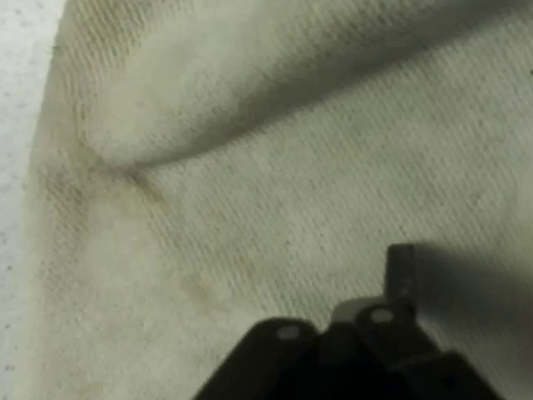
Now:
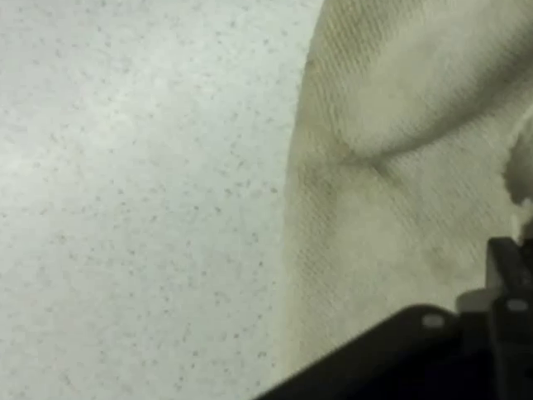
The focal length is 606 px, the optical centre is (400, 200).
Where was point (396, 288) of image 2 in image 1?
[153, 313]
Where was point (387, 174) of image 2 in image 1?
[146, 186]
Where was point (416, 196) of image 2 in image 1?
[178, 214]
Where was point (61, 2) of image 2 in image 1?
out of view
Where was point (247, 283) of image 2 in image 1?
out of view
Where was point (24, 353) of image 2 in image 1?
out of view
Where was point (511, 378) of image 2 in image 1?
on the gripper
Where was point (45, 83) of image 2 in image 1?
out of view
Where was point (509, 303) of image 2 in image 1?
on the gripper
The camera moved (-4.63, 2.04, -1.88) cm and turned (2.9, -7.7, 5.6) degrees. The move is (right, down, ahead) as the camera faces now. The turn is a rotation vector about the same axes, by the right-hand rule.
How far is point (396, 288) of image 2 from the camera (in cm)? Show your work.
Match in image 1: (153, 313)
Lens distortion: small
Without the rotation = (153, 313) rotated by (-2.9, 7.7, -5.6) degrees = (254, 359)
Disparity in x = 254 − 396 = -142 px
Pixels from centre = 254 − 400 = -146 px
Depth = (focal length × move right − pixels from centre × move ahead) ÷ disparity = (606 × (-4.63) − (-146) × (-1.88)) ÷ (-142) = (-2805.78 − 274.48) ÷ (-142) = -3080.26 ÷ (-142) = 21.7 cm
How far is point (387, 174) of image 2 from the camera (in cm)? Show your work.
Match in image 1: (146, 186)
Lens distortion: small
Without the rotation = (146, 186) rotated by (-2.9, 7.7, -5.6) degrees = (238, 237)
Disparity in x = 238 − 387 = -149 px
Pixels from centre = 238 − 400 = -162 px
Depth = (focal length × move right − pixels from centre × move ahead) ÷ disparity = (606 × (-4.63) − (-162) × (-1.88)) ÷ (-149) = (-2805.78 − 304.56) ÷ (-149) = -3110.34 ÷ (-149) = 20.9 cm
